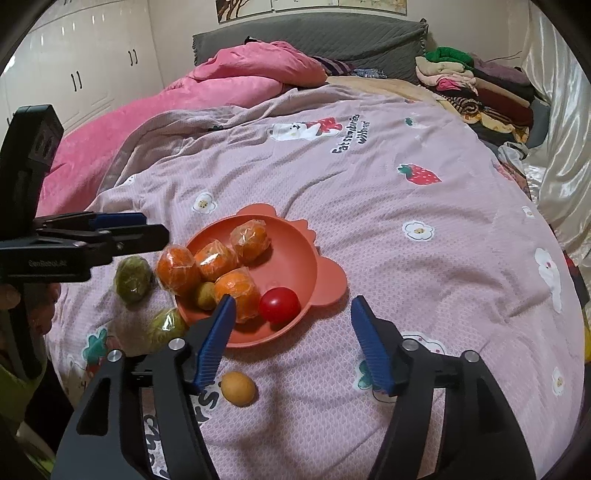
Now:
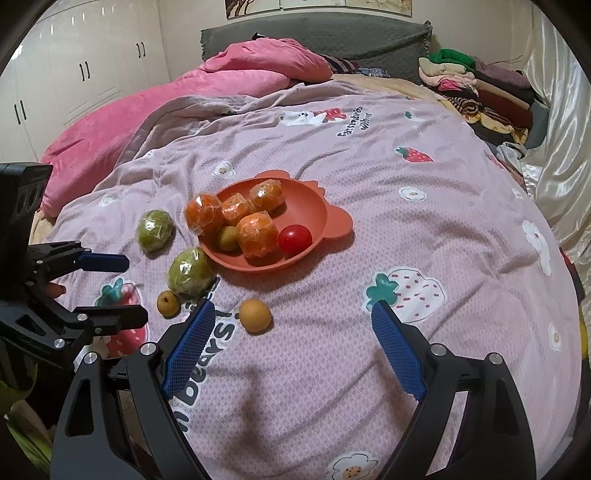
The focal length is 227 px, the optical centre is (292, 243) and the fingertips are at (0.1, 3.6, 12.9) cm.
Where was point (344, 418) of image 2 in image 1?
out of view
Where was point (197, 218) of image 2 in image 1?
[169, 279]
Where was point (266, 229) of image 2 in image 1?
[244, 296]
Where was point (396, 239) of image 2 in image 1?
[398, 295]
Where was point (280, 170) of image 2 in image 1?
[265, 204]
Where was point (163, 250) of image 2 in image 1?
[142, 302]
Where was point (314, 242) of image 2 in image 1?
[301, 312]
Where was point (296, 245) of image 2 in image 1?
[279, 316]
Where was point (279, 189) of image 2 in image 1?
[263, 233]
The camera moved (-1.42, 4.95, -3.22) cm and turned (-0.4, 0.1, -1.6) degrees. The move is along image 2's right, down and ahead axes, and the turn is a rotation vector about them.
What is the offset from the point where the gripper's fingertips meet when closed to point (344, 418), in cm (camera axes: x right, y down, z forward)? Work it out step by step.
Same point in image 1: out of view, so can't triangulate
Estimated depth ≈ 11.4 cm
Right of the camera ≈ 3.4 cm
Down from the camera ≈ 11.6 cm
From the fingertips = (right, down, depth) − fingertips = (3.4, 11.6, 11.4) − (0.1, 3.6, 12.9) = (3.3, 8.0, -1.5) cm
Between the fingers? no
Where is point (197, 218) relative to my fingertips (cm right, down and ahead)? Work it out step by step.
Same point in image 1: (169, 279)
Lens distortion: too large to triangulate
Estimated depth ≈ 19.9 cm
Right of the camera ≈ -8.9 cm
Down from the camera ≈ -2.4 cm
From the fingertips = (right, down, depth) − fingertips = (-8.9, -2.4, 19.9) − (0.1, 3.6, 12.9) = (-9.0, -6.0, 7.0) cm
Between the fingers? no
